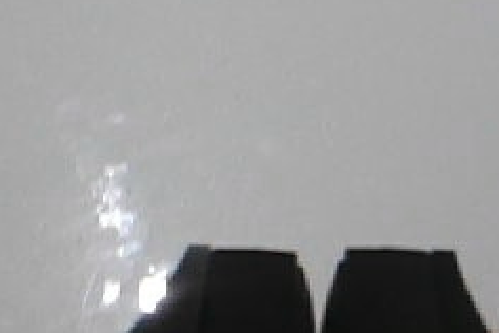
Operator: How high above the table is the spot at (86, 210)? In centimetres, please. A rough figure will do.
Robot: It's 0 centimeters up.
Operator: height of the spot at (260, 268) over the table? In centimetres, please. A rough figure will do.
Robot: It's 26 centimeters up.
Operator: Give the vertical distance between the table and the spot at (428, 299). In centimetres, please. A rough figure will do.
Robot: It's 27 centimeters up.
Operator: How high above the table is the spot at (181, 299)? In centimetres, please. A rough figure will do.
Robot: Its height is 27 centimeters.
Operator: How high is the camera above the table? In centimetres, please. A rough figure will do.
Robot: The camera is at 36 centimeters.
